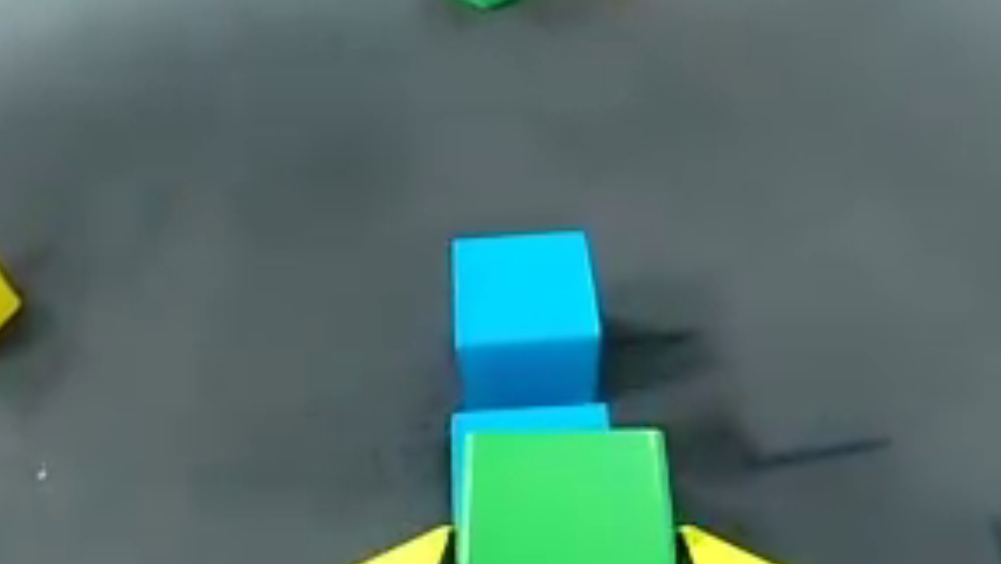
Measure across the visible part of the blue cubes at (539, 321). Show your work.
Real span ≈ 3.0 cm
Endpoints: (452, 326), (599, 319)
Span in the image = √((599 - 452)² + (326 - 319)²) = 147 px
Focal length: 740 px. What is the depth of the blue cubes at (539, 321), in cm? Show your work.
Depth = focal length × real span / span in the image = 740 × 3.0 / 147 = 15.1 cm
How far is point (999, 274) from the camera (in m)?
0.202
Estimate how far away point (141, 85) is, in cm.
24.8
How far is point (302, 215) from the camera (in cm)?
20.7
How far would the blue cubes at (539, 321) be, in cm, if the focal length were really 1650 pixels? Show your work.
Depth = focal length × real span / span in the image = 1650 × 3.0 / 147 = 33.7 cm
